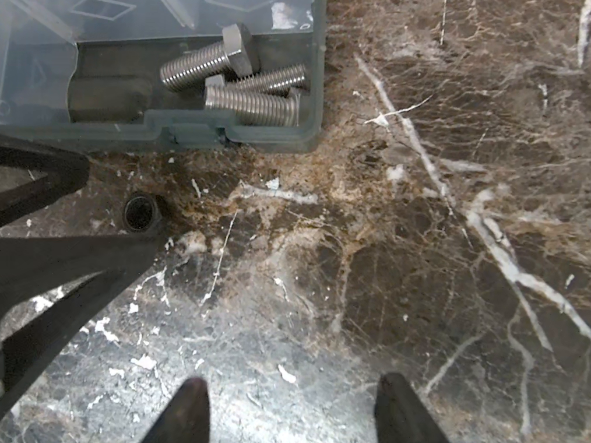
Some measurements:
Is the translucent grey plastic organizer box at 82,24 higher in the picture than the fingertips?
Yes.
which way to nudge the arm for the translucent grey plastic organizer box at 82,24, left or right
Left.
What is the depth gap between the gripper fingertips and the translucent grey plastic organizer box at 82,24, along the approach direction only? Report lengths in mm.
163 millimetres.
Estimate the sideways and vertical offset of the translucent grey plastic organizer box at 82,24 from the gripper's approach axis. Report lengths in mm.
112 millimetres to the left, 58 millimetres up.
